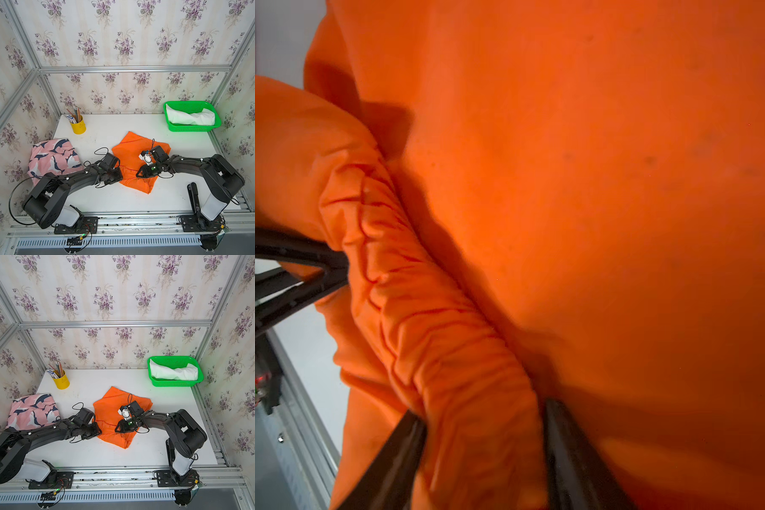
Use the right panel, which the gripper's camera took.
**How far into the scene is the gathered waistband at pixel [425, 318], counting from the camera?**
9.3 centimetres

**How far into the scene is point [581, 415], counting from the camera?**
9.7 centimetres

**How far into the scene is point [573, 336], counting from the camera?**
9.4 centimetres

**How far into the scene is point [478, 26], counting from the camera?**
8.8 centimetres

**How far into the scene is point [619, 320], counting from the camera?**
8.7 centimetres

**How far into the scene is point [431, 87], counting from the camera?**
10.1 centimetres

